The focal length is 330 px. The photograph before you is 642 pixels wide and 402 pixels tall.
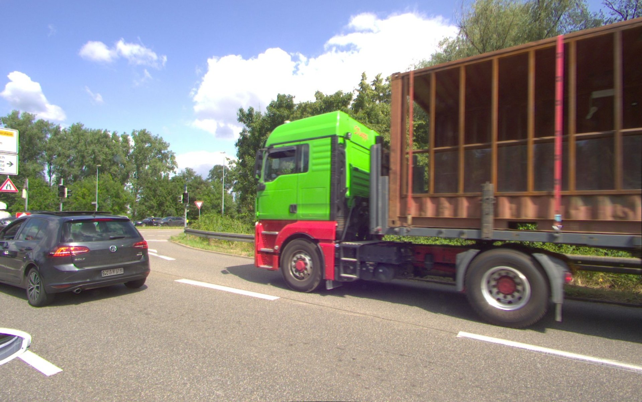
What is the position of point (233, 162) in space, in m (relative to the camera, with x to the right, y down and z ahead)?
(-12.12, -5.95, 45.34)

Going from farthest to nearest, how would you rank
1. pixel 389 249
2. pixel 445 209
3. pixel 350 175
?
pixel 350 175, pixel 389 249, pixel 445 209

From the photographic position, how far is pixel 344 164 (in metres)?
6.27

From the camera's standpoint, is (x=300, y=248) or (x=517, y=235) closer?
(x=517, y=235)

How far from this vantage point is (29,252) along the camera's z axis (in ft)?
17.6

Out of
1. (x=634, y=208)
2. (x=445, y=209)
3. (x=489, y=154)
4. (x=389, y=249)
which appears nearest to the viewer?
(x=634, y=208)

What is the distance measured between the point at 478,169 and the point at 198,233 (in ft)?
45.5

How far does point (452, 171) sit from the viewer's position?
744 centimetres

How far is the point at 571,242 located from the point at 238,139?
30.1 metres

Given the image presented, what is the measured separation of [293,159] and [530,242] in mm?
4484

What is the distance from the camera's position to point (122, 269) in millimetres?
5664

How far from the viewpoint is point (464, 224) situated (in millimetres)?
5011

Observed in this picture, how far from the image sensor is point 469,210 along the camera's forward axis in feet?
16.3

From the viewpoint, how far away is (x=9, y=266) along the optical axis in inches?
223

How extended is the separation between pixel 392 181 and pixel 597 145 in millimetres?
3941

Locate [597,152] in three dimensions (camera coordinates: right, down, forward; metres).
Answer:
(5.05, -0.95, 6.00)

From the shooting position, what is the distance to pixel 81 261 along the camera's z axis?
5.26 meters

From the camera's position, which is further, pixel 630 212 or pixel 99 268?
pixel 99 268

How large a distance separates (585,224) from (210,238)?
54.3ft

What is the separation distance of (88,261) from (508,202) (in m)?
6.54

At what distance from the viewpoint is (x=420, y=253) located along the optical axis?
5.89 meters

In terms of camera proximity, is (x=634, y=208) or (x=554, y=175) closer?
(x=634, y=208)

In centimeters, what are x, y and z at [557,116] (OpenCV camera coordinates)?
(459, -169, 637)
